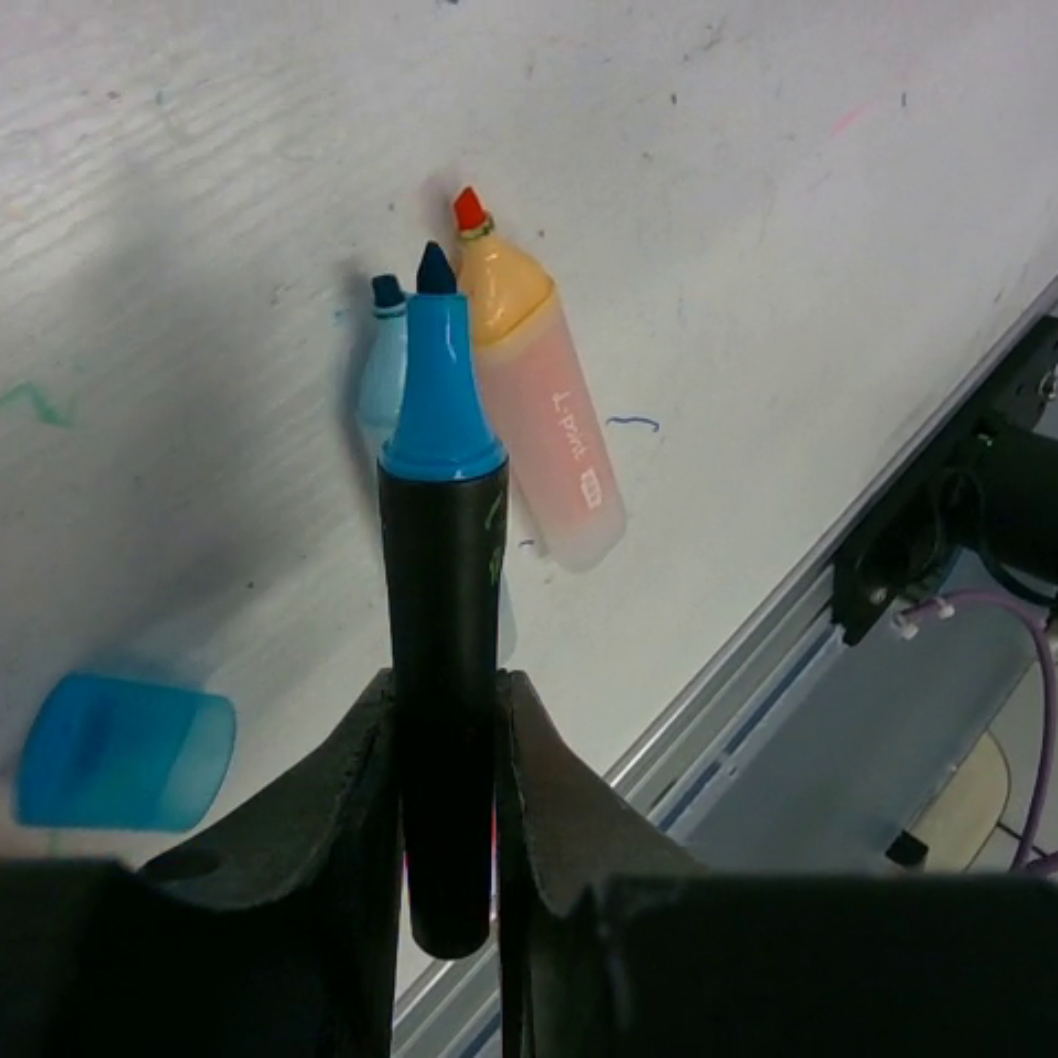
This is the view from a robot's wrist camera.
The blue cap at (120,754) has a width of 1.3 in.
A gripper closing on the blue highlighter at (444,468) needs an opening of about 0.5 in.
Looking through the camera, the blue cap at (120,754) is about 5.7 in away.
